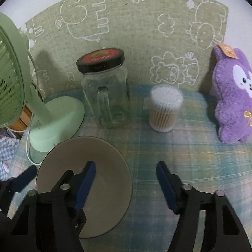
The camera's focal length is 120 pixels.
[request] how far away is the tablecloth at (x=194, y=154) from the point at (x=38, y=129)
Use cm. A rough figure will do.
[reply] 35 cm
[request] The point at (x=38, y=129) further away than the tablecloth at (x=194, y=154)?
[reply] yes
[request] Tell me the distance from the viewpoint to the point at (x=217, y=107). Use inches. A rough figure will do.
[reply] 8 in
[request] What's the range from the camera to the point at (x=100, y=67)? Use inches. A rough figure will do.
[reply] 5 in
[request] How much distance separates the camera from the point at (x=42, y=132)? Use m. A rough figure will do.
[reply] 0.23 m
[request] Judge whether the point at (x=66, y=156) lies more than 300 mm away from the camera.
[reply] no
